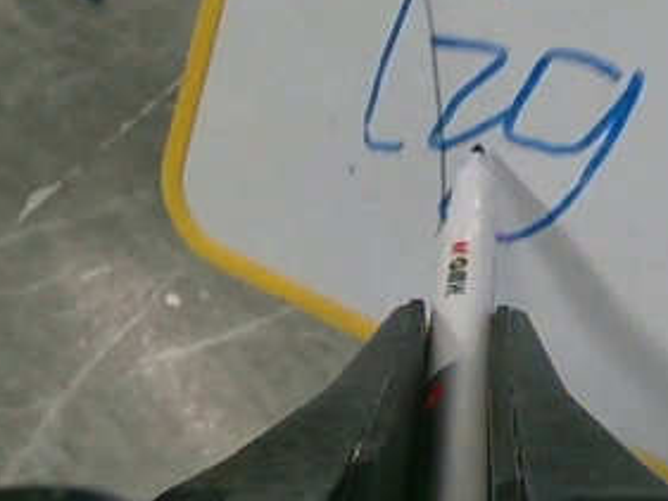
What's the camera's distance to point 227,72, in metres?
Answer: That's 0.226 metres.
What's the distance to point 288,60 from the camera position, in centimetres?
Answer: About 21.8 centimetres.
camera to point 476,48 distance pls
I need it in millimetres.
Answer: 197 millimetres, roughly.
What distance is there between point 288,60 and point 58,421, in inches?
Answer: Estimated: 11.9 inches.
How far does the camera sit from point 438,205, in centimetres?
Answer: 20.9 centimetres from the camera.
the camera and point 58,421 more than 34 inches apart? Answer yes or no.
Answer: No
